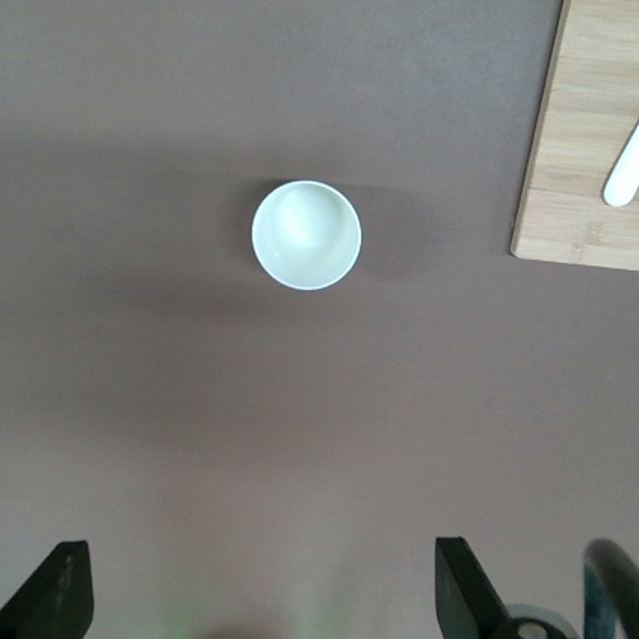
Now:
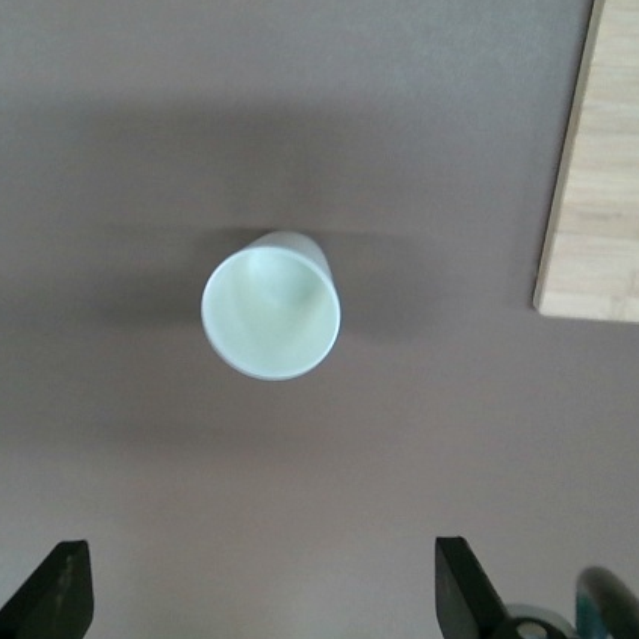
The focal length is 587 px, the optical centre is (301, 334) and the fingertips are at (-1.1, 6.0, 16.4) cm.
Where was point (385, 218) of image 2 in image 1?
[394, 175]
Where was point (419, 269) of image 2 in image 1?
[419, 218]
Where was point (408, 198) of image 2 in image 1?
[413, 160]
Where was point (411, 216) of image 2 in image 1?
[414, 175]
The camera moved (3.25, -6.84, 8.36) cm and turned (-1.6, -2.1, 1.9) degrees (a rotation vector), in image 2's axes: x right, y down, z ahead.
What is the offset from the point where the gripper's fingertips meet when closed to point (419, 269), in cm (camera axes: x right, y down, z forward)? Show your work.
Same point in image 1: (419, 218)
Lens distortion: small
Corrected for the turn = (419, 218) rotated by (1.6, 2.1, -1.9) degrees = (438, 196)
Disparity in y = 196 - 269 = -73 px
Pixels from centre = 196 - 334 = -138 px
Depth = (focal length * move down - pixels from centre * move ahead) / disparity = (587 * (-6.84) - (-138) * 8.36) / (-73) = (-4015.08 - (-1153.68)) / (-73) = -2861.4 / (-73) = 39.2 cm
Right of the camera = (x - centre x) * depth / focal length = (419 - 301) * 39.2 / 587 = 7.9 cm
Down from the camera = (y - centre y) * depth / focal length = (269 - 334) * 39.2 / 587 = -4.3 cm
From the fingertips = (right, down, depth) - fingertips = (7.9, -4.3, 39.2) - (-1.1, 6.0, 16.4) = (9.0, -10.3, 22.8) cm
Would closing now pinch that exact spot? no
